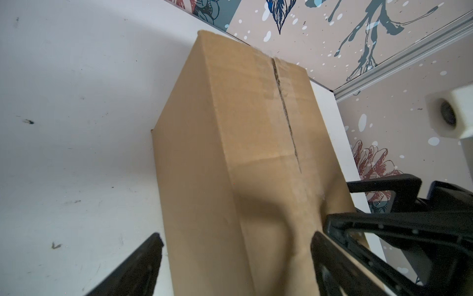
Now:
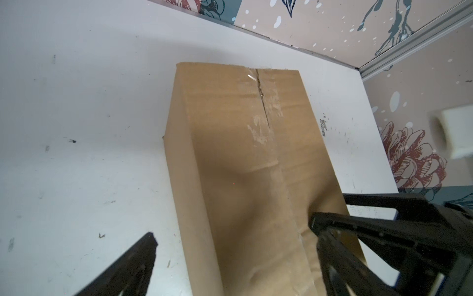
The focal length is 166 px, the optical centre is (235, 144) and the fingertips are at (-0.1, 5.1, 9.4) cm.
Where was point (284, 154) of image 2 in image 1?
[300, 144]
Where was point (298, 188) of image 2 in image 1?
[312, 181]
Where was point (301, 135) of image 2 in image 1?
[312, 128]
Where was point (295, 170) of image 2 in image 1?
[309, 162]
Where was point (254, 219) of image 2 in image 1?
[279, 208]
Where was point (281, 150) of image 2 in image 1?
[297, 140]
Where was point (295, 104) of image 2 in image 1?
[305, 98]
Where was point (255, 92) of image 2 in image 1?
[272, 79]
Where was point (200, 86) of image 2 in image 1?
[223, 59]
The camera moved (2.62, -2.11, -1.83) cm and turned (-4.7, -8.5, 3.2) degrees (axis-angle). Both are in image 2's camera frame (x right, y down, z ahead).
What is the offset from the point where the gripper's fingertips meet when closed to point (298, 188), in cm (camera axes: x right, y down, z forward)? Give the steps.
Match in image 1: (312, 181)
Lens distortion: small
With the camera's turn undone = (312, 181) rotated by (4.7, 8.5, -3.2) degrees = (345, 164)
Shift in x = 345 − 298 = 47 px
Pixels from centre = 345 − 235 = 110 px
Depth = (focal length × move right − pixels from centre × move ahead) ÷ shift = (166 × 2.62 − 110 × (-1.83)) ÷ 47 = (434.92 − (-201.3)) ÷ 47 = 636.22 ÷ 47 = 13.5 cm
Right of the camera ≈ 5.1 cm
Down from the camera ≈ 3.4 cm
From the fingertips = (right, down, depth) − fingertips = (5.1, 3.4, 13.5) − (-0.1, 5.1, 9.4) = (5.2, -1.7, 4.1) cm
Between the fingers? no
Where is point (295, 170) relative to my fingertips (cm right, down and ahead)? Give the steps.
Match in image 1: (309, 162)
Lens distortion: small
With the camera's turn undone = (309, 162) rotated by (4.7, 8.5, -3.2) degrees = (341, 144)
Shift in x = 341 − 295 = 46 px
Pixels from centre = 341 − 235 = 106 px
Depth = (focal length × move right − pixels from centre × move ahead) ÷ shift = (166 × 2.62 − 106 × (-1.83)) ÷ 46 = (434.92 − (-193.98)) ÷ 46 = 628.9 ÷ 46 = 13.7 cm
Right of the camera ≈ 4.9 cm
Down from the camera ≈ 2.0 cm
From the fingertips = (right, down, depth) − fingertips = (4.9, 2.0, 13.7) − (-0.1, 5.1, 9.4) = (5.0, -3.1, 4.3) cm
Between the fingers? no
